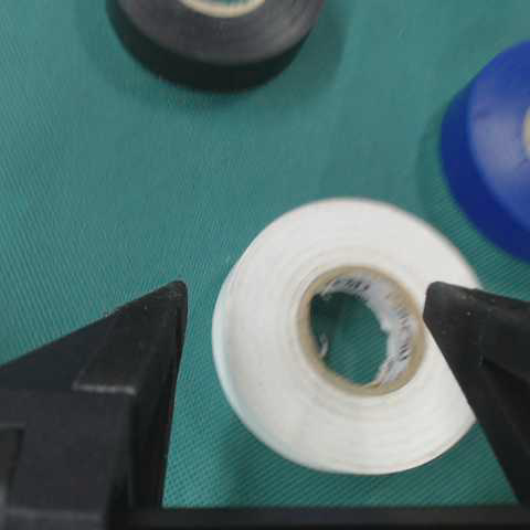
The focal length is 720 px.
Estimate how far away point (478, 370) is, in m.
0.145
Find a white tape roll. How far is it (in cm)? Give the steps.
Location: (359, 247)
Opposite edges: (341, 471), (347, 199)
Size in pixels = √((347 − 341)² + (471 − 199)²) = 272 px
Actual size ≈ 7.5 cm
Depth = focal length × actual size / size in pixels = 720 × 7.5 / 272 = 19.9 cm
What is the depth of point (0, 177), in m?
0.215
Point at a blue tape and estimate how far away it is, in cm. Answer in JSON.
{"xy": [484, 144], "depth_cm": 21.5}
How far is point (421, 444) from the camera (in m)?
0.187
